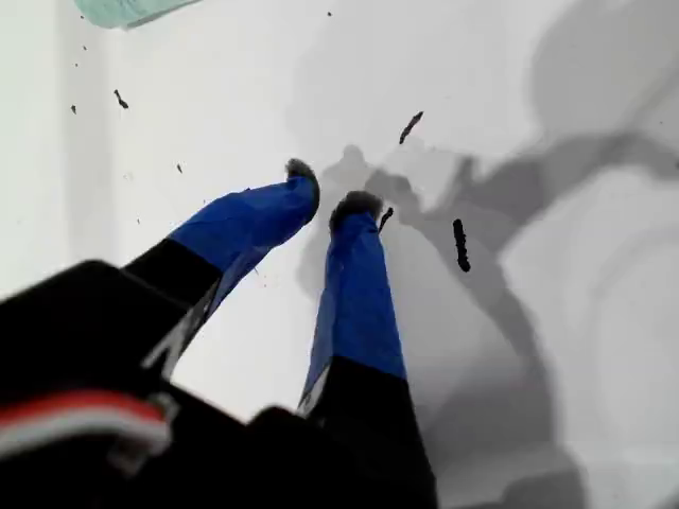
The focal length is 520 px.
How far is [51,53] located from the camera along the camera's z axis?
25.1 centimetres

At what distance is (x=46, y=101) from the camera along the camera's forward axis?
10.20 inches

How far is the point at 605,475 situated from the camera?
0.539ft

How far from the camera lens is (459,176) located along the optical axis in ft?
0.555

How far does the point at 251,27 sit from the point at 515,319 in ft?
0.464

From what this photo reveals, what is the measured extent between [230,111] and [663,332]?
0.167 m

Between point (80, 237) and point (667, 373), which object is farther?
point (80, 237)

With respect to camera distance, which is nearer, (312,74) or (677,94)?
(677,94)

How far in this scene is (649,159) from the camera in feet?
0.471

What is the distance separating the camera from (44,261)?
0.933 feet

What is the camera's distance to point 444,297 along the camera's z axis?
0.179 metres

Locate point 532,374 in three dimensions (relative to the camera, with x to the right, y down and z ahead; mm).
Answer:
(63, 39, 170)

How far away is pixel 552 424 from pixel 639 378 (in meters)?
0.031

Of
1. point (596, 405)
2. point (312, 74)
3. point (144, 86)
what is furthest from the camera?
point (144, 86)

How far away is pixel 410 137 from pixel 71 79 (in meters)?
0.172

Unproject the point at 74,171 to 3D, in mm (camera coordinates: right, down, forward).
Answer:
(-129, -41, 259)

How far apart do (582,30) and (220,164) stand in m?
0.137

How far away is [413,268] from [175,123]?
0.120 m

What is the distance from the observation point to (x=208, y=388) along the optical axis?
0.793ft

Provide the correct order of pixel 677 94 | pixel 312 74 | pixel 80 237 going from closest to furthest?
pixel 677 94 < pixel 312 74 < pixel 80 237

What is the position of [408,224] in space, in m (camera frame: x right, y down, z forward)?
(0.025, -0.011, 0.180)

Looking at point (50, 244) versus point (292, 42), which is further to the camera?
point (50, 244)

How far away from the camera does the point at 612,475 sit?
16.3 centimetres
